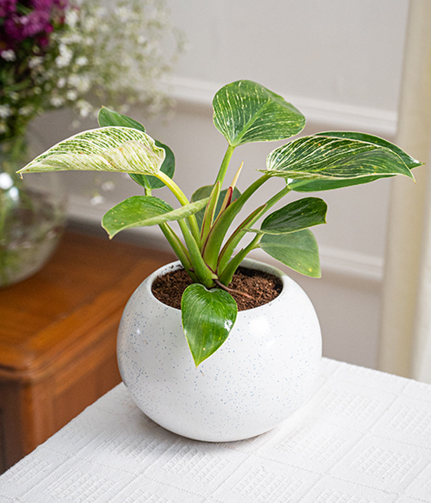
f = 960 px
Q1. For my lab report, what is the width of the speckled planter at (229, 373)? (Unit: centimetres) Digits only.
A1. 14.5

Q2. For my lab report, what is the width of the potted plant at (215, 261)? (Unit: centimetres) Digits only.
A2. 26.0

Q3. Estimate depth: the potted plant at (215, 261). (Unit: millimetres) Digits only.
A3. 721

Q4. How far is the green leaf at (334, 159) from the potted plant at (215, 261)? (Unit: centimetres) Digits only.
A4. 12.9

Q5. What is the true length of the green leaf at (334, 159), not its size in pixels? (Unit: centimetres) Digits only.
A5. 9.3

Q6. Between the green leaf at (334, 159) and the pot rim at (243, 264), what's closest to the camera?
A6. green leaf

